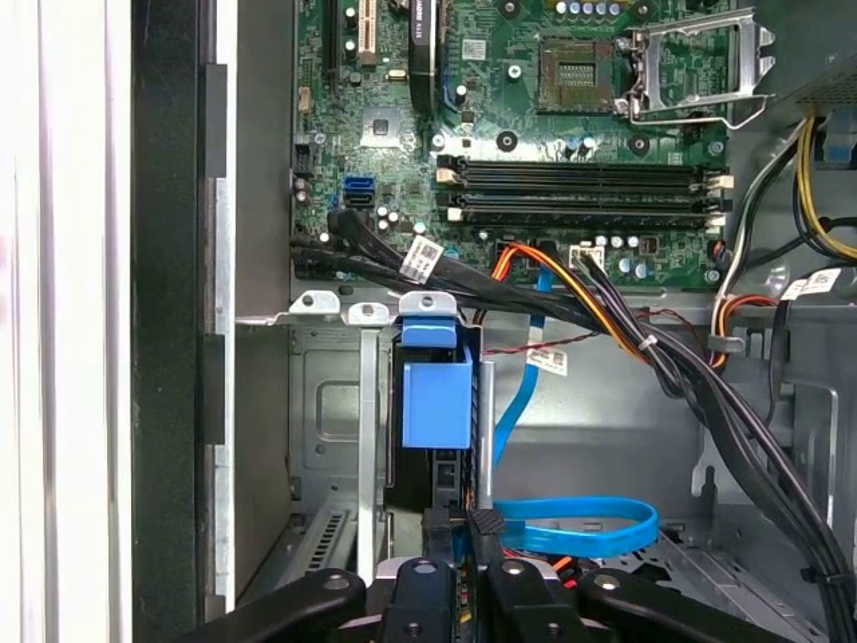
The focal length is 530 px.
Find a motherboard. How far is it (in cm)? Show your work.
Location: (469, 123)
Opposite edges: (295, 144), (726, 144)
Size in the image = 726 - 295 = 431 px
True size ≈ 24.2 cm
Depth = focal length * true size / size in the image = 530 * 24.2 / 431 = 29.8 cm
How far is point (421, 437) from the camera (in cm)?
16.3
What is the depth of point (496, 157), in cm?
30.0
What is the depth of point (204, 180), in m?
0.148
